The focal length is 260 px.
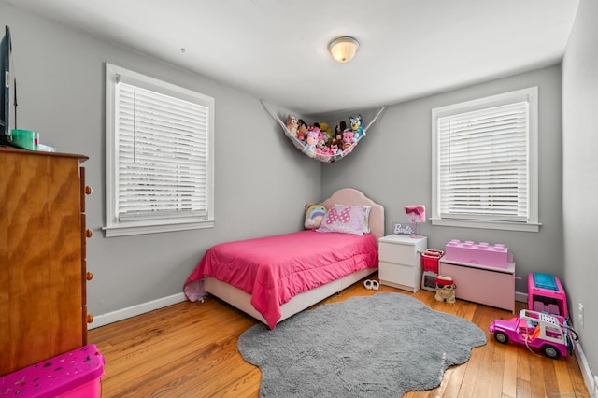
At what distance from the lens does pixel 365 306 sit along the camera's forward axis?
8.23 ft

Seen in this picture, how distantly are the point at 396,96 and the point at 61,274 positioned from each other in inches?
139

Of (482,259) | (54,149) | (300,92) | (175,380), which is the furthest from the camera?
(300,92)

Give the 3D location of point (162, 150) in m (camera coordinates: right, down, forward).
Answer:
(-1.32, -0.46, 2.48)

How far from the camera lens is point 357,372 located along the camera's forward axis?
5.21ft

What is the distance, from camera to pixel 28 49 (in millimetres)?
1837

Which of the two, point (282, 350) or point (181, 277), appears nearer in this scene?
point (282, 350)

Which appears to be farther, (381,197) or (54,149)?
(381,197)

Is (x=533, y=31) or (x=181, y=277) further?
(x=181, y=277)

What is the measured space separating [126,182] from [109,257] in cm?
65

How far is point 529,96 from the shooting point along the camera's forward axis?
2609 millimetres

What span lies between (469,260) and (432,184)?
993mm

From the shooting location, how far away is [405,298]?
8.87 ft

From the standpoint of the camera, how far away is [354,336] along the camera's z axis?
199 cm

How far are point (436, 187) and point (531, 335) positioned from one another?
1.75m

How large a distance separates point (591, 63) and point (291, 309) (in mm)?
2539

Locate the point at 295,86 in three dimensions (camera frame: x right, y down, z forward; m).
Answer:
(-0.04, -1.32, 3.02)

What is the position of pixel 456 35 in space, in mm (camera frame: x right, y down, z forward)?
(1244, -1296, 2035)

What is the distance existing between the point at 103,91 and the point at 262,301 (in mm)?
2178

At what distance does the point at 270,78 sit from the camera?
2805 millimetres

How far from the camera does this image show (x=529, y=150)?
262 centimetres

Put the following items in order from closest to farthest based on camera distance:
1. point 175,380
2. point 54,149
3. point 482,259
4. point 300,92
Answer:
point 175,380 → point 54,149 → point 482,259 → point 300,92

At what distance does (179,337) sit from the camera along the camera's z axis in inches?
78.5
